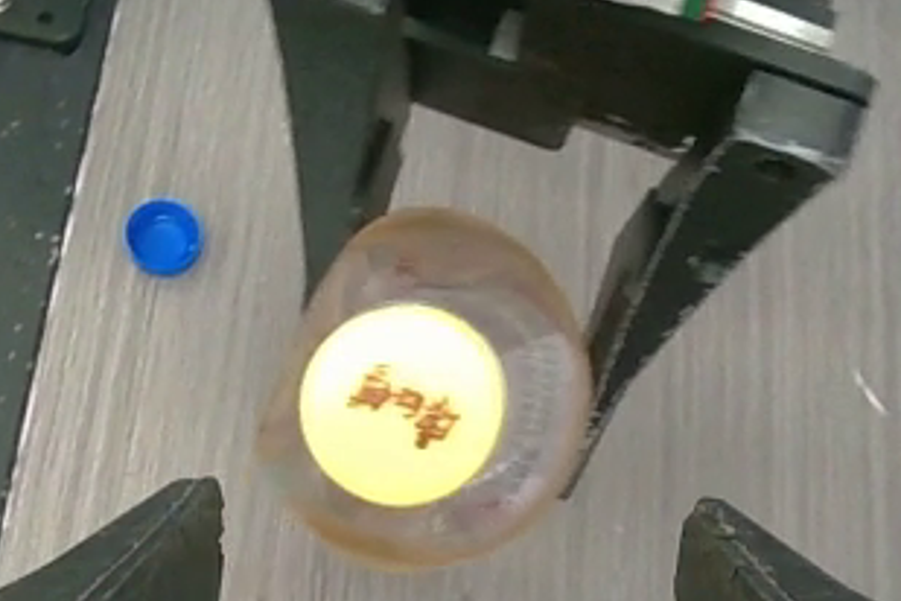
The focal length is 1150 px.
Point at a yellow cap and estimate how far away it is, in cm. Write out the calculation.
Location: (406, 386)
Edge pixels: (400, 304), (400, 506)
Span in pixels = 506 - 304 = 202 px
Actual span ≈ 3.0 cm
Depth = focal length · actual span / span in pixels = 1150 · 3.0 / 202 = 17.1 cm
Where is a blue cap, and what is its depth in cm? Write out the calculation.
Location: (158, 231)
Edge pixels: (126, 237), (202, 237)
Span in pixels = 202 - 126 = 76 px
Actual span ≈ 3.1 cm
Depth = focal length · actual span / span in pixels = 1150 · 3.1 / 76 = 46.9 cm
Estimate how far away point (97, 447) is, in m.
0.455
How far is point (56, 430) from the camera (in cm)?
45.3
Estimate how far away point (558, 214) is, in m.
0.529
